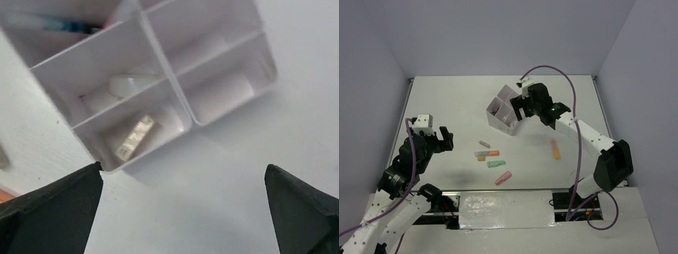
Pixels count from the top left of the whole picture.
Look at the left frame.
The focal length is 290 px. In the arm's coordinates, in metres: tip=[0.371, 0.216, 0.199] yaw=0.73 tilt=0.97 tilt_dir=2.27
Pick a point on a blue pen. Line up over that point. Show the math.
Blue pen: at (53, 22)
Going straight down, the gripper lands at: (181, 165)
Gap right in the image ≈ -0.110 m
Gap up in the image ≈ 0.121 m
Image right, in the arm's axes = (cos(yaw), sin(yaw)) = (cos(0.73), sin(0.73)) = (0.745, 0.667)
Image up, in the arm's axes = (-sin(yaw), cos(yaw)) = (-0.667, 0.745)
Move = gap right × image right + gap up × image up = -0.110 × (0.745, 0.667) + 0.121 × (-0.667, 0.745) = (-0.163, 0.017) m
New position = tip + move = (0.371, 0.216) + (-0.163, 0.017) = (0.208, 0.233) m
Distance to move = √((-0.163)² + 0.017²) = 0.164 m
Lined up before the move (within 0.02 m)? 0.164 ≥ 0.02, so no
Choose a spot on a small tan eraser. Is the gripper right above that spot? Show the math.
Small tan eraser: at (135, 138)
Going straight down, the gripper lands at: (181, 165)
Gap right in the image ≈ -0.049 m
Gap up in the image ≈ 0.029 m
Image right, in the arm's axes = (cos(yaw), sin(yaw)) = (cos(0.73), sin(0.73)) = (0.745, 0.667)
Image up, in the arm's axes = (-sin(yaw), cos(yaw)) = (-0.667, 0.745)
Move = gap right × image right + gap up × image up = -0.049 × (0.745, 0.667) + 0.029 × (-0.667, 0.745) = (-0.056, -0.011) m
New position = tip + move = (0.371, 0.216) + (-0.056, -0.011) = (0.315, 0.205) m
Distance to move = √((-0.056)² + (-0.011)²) = 0.057 m
Lined up (within 0.02 m)? 0.057 ≥ 0.02, so no
